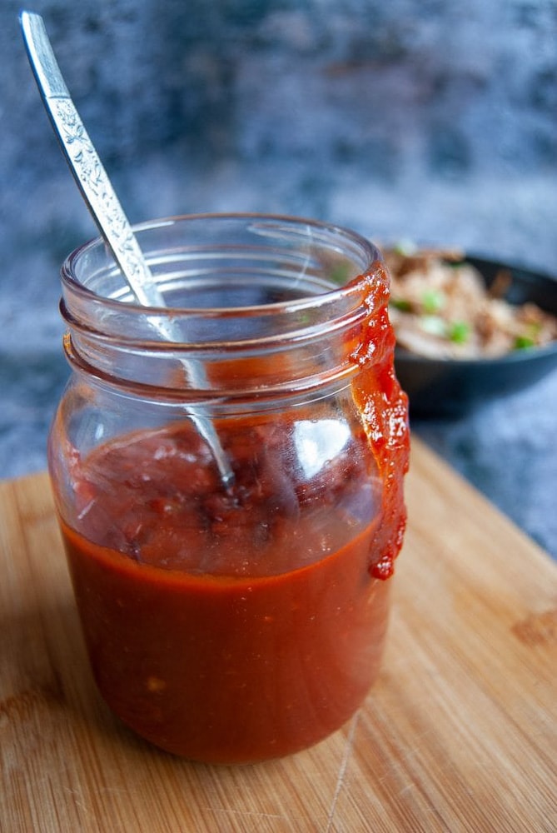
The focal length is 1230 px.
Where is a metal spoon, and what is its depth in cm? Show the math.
Location: (103, 201)
Edge pixels: (20, 14), (230, 484)
Span in pixels = √((230 − 20)² + (484 − 14)²) = 515 px
Actual span ≈ 11.0 cm
Depth = focal length × actual span ÷ span in pixels = 1230 × 11.0 ÷ 515 = 26.3 cm
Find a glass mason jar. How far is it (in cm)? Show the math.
Location: (232, 481)
Edge pixels: (232, 215), (232, 760)
Span in pixels = 760 − 215 = 545 px
Actual span ≈ 12.0 cm
Depth = focal length × actual span ÷ span in pixels = 1230 × 12.0 ÷ 545 = 27.1 cm
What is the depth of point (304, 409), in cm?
26.9
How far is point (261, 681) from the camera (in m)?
0.27
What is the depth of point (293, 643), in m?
0.27
